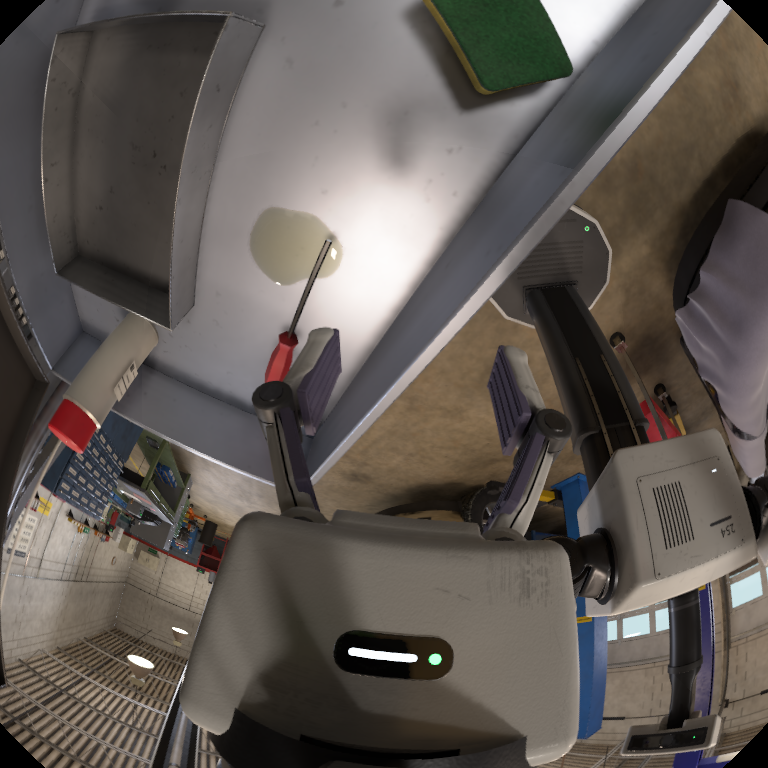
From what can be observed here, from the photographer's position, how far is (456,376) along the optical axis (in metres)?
1.860

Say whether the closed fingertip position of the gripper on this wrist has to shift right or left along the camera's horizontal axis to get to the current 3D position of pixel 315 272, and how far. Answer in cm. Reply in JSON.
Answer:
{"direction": "left", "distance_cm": 7.5}

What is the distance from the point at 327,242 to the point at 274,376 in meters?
0.178

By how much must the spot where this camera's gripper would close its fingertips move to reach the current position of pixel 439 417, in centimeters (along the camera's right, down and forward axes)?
(38.5, 24.8, 205.4)

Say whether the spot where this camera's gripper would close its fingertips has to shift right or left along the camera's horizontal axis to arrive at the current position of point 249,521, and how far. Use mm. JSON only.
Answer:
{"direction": "left", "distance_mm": 41}

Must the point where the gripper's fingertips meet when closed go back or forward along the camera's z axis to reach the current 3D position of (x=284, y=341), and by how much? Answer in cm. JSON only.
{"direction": "forward", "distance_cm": 17.7}

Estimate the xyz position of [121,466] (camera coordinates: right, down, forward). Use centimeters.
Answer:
(-245.4, 77.1, 207.8)

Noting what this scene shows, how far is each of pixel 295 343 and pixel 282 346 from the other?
14 mm

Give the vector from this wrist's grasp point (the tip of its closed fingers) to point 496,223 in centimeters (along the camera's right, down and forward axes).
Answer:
(5.4, -9.0, 2.5)

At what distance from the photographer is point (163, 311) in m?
0.278

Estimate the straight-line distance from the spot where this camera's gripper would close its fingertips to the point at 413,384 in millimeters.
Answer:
1833

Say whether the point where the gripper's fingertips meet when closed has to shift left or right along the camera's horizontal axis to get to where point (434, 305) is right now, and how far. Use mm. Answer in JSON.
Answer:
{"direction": "right", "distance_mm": 21}

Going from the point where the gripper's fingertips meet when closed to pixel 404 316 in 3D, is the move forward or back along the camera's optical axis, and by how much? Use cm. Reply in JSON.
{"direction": "forward", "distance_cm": 13.2}

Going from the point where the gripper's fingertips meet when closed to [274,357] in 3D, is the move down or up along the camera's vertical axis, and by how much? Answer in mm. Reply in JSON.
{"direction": "up", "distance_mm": 23}

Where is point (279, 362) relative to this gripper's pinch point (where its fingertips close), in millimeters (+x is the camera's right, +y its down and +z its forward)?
(-131, -17, 197)

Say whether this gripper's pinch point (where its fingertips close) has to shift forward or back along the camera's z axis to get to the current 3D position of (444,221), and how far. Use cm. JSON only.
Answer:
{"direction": "forward", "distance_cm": 8.4}

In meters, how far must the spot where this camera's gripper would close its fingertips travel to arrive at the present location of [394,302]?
0.164

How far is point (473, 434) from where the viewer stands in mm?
2306

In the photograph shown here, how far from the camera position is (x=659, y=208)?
33.64 inches
